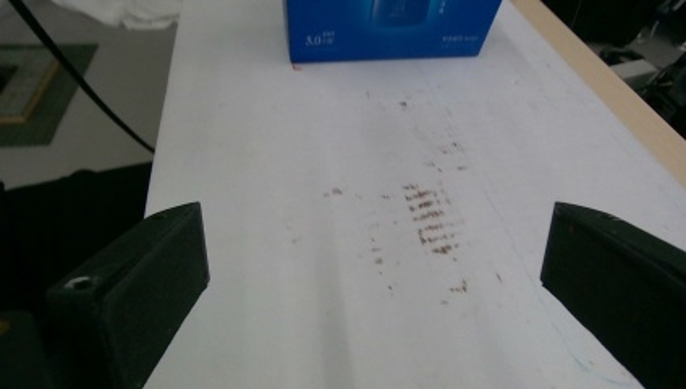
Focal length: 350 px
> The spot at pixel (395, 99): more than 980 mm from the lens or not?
no
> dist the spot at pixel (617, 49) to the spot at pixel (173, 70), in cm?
204.4 cm
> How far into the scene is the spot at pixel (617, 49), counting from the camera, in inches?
65.7 in
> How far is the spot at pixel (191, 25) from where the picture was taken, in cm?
46.3 cm
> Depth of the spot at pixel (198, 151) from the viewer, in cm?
33.5 cm
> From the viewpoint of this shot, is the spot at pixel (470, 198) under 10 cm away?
no
